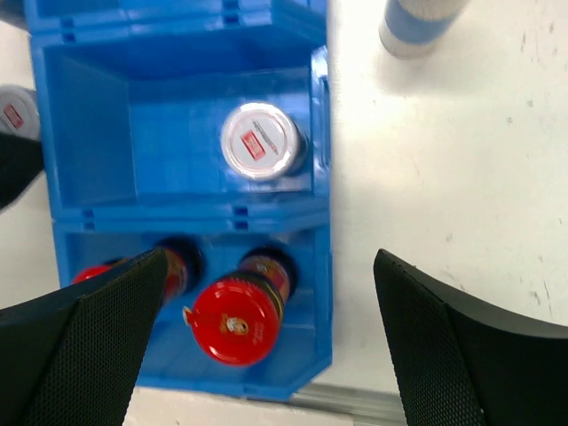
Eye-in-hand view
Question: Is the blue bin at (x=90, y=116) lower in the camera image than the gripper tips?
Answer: No.

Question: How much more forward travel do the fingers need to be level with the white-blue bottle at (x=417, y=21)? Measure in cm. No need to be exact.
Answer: 19 centimeters more.

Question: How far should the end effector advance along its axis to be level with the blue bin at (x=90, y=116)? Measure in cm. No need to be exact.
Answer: It's 20 centimeters.

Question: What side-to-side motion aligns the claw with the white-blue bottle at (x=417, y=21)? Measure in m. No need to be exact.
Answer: Looks like 0.10 meters to the right.

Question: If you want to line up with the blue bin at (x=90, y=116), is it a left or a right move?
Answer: The answer is left.

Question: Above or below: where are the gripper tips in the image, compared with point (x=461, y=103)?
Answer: In the image, the gripper tips are below point (x=461, y=103).

